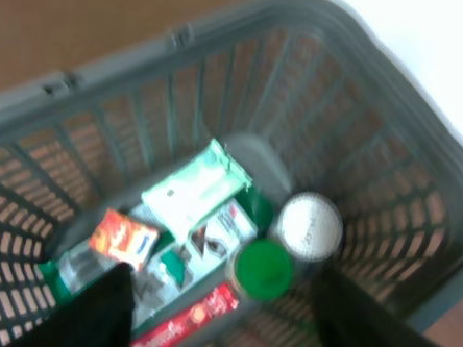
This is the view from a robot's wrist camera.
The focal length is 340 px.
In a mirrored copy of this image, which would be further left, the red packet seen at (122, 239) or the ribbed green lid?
the ribbed green lid
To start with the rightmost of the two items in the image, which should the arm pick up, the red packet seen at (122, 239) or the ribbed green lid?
the ribbed green lid
